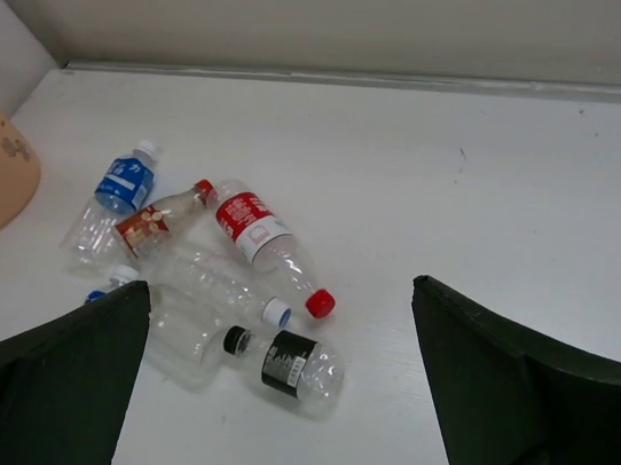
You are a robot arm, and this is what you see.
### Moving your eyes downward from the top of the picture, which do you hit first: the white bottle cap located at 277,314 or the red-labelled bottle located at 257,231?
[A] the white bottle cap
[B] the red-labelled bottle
B

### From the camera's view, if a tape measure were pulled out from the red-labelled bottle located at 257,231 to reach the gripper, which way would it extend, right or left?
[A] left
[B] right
B

